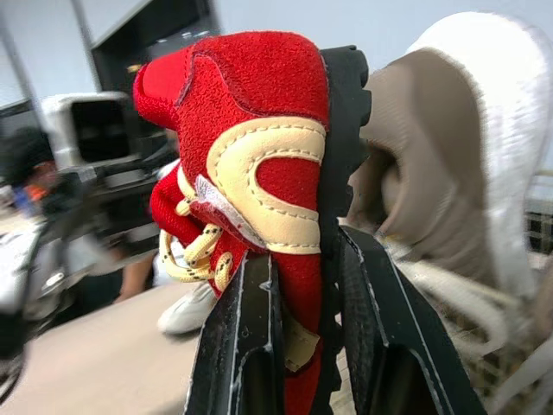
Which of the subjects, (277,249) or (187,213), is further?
(187,213)

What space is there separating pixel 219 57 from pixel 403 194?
132 mm

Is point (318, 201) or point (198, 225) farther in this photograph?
point (198, 225)

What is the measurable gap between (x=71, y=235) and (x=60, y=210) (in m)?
0.019

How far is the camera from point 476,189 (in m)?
0.185

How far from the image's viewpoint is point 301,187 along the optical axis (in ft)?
0.284

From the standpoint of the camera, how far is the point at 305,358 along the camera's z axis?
0.089 m

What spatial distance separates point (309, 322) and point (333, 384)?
26 millimetres

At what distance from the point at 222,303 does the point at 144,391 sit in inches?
15.51

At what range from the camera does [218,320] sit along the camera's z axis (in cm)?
7.0

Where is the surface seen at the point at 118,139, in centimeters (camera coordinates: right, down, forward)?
(-10.9, -4.9, 23.7)

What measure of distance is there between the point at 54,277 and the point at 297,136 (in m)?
0.259

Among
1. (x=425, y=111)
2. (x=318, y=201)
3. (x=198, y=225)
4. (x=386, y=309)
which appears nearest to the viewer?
(x=386, y=309)

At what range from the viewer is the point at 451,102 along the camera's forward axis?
17.4cm

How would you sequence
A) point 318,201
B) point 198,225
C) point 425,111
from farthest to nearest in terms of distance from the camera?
point 425,111, point 198,225, point 318,201

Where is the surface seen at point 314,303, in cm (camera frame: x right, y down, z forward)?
(1.0, 2.4, 8.6)

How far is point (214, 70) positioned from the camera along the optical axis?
84mm

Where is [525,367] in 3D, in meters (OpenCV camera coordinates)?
(0.099, 0.062, 0.131)

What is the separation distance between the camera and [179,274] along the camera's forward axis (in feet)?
0.386

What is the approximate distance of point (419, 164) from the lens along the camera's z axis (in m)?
0.178

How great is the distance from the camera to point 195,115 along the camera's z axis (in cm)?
8.5
